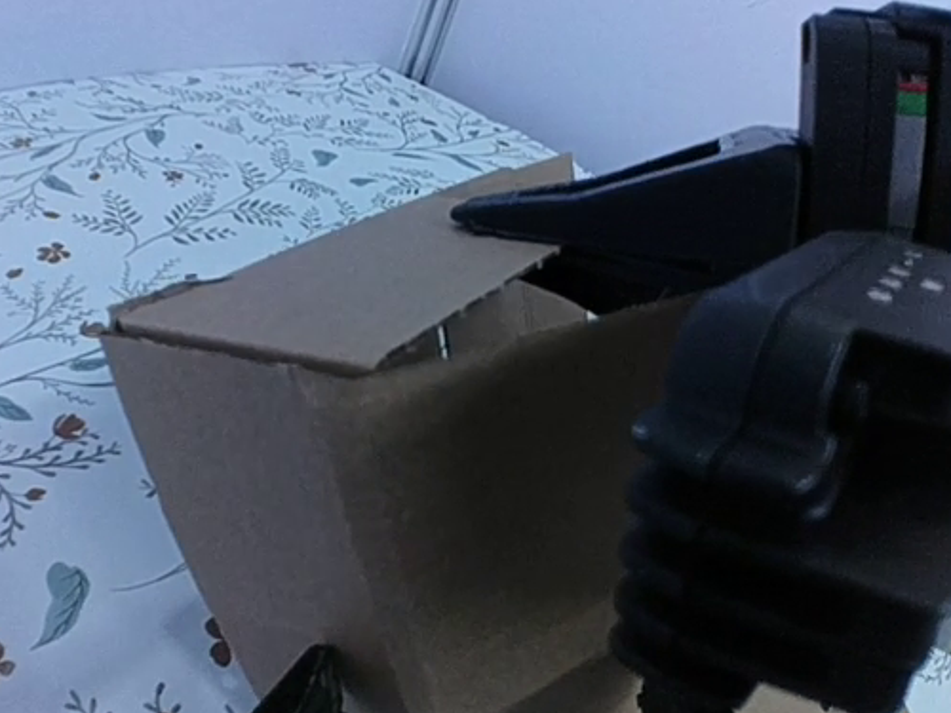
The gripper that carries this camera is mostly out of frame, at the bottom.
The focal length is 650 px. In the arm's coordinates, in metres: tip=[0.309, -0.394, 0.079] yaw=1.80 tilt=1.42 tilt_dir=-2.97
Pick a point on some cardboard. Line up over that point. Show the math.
Cardboard: at (379, 424)
Going straight down, the gripper lands at: (493, 682)
Offset right in the image: about -0.028 m
Offset up in the image: about 0.006 m
Image right, in the arm's axes = (cos(yaw), sin(yaw)) = (cos(1.80), sin(1.80)) = (-0.227, 0.974)
Image up, in the arm's axes = (-sin(yaw), cos(yaw)) = (-0.974, -0.227)
Move = offset right * image right + offset up * image up = -0.028 * (-0.227, 0.974) + 0.006 * (-0.974, -0.227) = (0.001, -0.029) m
Target = tip + move = (0.309, -0.394) + (0.001, -0.029) = (0.310, -0.423) m
Distance to move = sqrt(0.001^2 + (-0.029)^2) = 0.029 m
Lined up before moving (within 0.02 m)? 0.029 >= 0.02, so no
